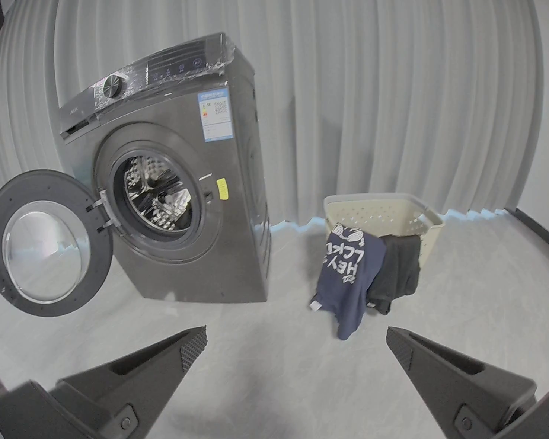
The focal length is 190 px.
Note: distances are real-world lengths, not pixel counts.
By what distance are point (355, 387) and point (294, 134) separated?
104.3 centimetres

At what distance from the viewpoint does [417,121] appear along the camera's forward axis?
2.651 ft

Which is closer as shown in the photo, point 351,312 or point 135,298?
point 351,312

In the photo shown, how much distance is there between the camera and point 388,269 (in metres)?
0.48

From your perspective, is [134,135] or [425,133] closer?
[134,135]

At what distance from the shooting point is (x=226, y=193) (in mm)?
486

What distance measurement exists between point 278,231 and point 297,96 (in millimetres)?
740

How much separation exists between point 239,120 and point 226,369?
28.14 inches

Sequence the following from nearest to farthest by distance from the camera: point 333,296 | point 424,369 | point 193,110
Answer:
point 424,369 < point 193,110 < point 333,296

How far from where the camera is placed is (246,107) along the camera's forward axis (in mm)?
514

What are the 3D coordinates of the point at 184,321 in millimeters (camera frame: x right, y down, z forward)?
(-363, 398, 676)

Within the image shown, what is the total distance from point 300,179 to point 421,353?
100.0 centimetres

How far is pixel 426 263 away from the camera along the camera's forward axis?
2.527 ft

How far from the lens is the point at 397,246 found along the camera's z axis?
1.553 feet

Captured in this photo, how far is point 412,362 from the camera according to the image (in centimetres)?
6.4

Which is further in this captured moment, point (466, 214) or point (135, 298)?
point (466, 214)

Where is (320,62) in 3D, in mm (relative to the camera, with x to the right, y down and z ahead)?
(202, -756, 763)

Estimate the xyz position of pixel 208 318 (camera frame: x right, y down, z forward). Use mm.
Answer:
(-263, 382, 685)

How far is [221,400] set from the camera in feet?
1.38

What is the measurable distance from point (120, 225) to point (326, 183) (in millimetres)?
981

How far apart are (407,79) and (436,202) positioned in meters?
0.83

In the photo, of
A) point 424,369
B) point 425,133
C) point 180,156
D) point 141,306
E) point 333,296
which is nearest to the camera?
point 424,369

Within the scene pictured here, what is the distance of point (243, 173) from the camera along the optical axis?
47.1 cm
